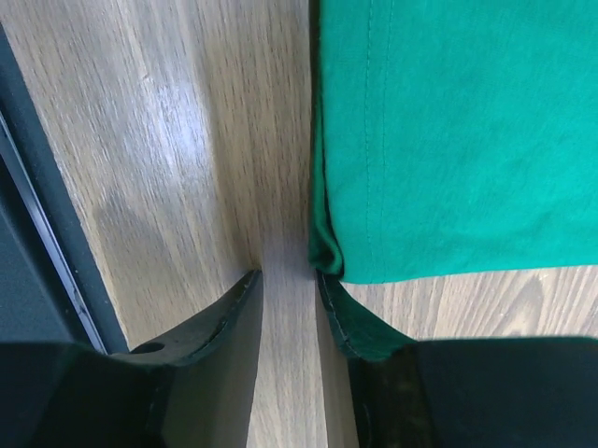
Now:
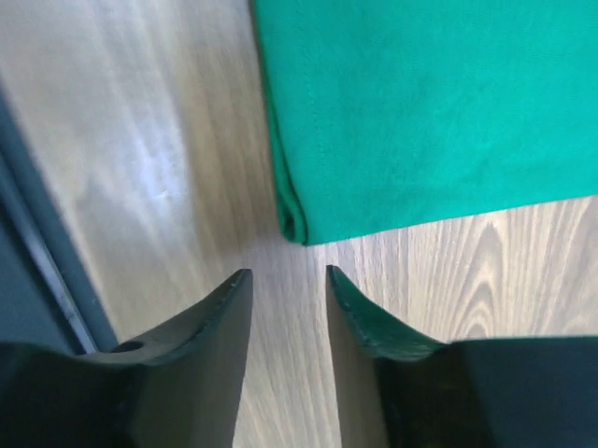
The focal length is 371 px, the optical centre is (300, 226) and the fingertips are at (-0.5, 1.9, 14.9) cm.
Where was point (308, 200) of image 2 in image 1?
[346, 240]
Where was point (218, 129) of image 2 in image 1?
[256, 151]
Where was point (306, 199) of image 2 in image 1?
[345, 238]
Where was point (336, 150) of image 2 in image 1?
[385, 191]
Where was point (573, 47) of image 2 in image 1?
out of view
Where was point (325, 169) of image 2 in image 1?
[370, 209]
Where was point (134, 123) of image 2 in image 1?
[164, 136]
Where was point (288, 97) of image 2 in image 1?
[340, 131]
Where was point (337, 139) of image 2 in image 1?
[388, 179]
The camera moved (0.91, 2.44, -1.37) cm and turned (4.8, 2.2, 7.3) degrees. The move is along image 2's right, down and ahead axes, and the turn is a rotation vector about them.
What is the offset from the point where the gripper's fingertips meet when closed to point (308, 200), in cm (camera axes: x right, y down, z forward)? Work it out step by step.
Same point in image 1: (346, 240)
Lens distortion: small
Without the rotation = (346, 240) rotated by (-4.8, -2.2, -7.3) degrees = (335, 266)
Disparity in y = 266 - 200 = 66 px
Pixels from centre = 266 - 226 = 40 px
Depth = (focal length × move down - pixels from centre × move ahead) / disparity = (371 × 2.44 - 40 × (-1.37)) / 66 = (905.24 - (-54.8)) / 66 = 960.04 / 66 = 14.5 cm
Right of the camera = (x - centre x) × depth / focal length = (308 - 300) × 14.5 / 371 = 0.3 cm
Down from the camera = (y - centre y) × depth / focal length = (200 - 226) × 14.5 / 371 = -1.0 cm
From the fingertips = (right, down, depth) - fingertips = (0.3, -1.0, 14.5) - (-0.5, 1.9, 14.9) = (0.8, -2.9, -0.4) cm
If I closed now, would that point be between the fingertips? no
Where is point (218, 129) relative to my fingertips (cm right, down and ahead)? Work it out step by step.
Same point in image 1: (256, 151)
Lens distortion: small
Without the rotation = (256, 151) rotated by (-4.8, -2.2, -7.3) degrees = (235, 189)
Disparity in y = 189 - 129 = 60 px
Pixels from centre = 189 - 226 = -37 px
Depth = (focal length × move down - pixels from centre × move ahead) / disparity = (371 × 2.44 - (-37) × (-1.37)) / 60 = (905.24 - 50.69) / 60 = 854.55 / 60 = 14.2 cm
Right of the camera = (x - centre x) × depth / focal length = (218 - 300) × 14.2 / 371 = -3.1 cm
Down from the camera = (y - centre y) × depth / focal length = (129 - 226) × 14.2 / 371 = -3.7 cm
From the fingertips = (right, down, depth) - fingertips = (-3.1, -3.7, 14.2) - (-0.5, 1.9, 14.9) = (-2.6, -5.6, -0.7) cm
If I closed now, would that point be between the fingertips? no
